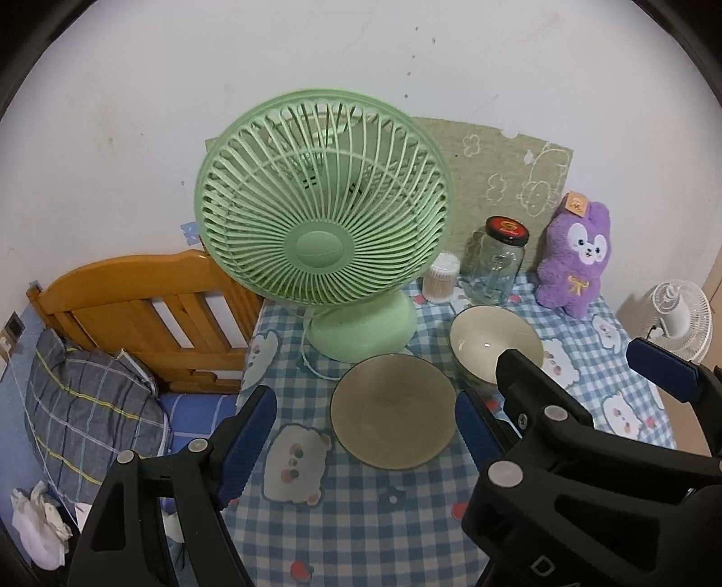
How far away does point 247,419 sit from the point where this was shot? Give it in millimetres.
About 88 mm
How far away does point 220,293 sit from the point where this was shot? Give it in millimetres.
About 495 mm
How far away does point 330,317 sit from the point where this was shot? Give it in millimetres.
About 407 mm
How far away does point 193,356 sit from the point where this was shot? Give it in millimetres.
About 625 mm
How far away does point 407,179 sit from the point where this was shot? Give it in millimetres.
About 167 mm
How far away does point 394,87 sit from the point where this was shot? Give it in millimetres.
About 275 mm
